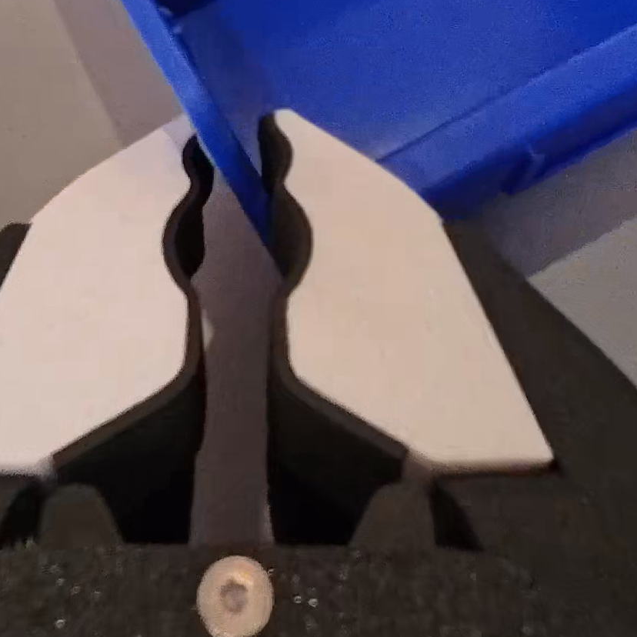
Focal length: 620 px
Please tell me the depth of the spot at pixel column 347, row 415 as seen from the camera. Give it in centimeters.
7.2 cm
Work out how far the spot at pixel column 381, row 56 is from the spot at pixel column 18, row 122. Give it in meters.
0.133 m
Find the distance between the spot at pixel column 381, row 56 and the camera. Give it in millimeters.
203 mm
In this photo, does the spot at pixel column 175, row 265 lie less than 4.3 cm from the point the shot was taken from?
No
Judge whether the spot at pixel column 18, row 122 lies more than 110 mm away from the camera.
Yes
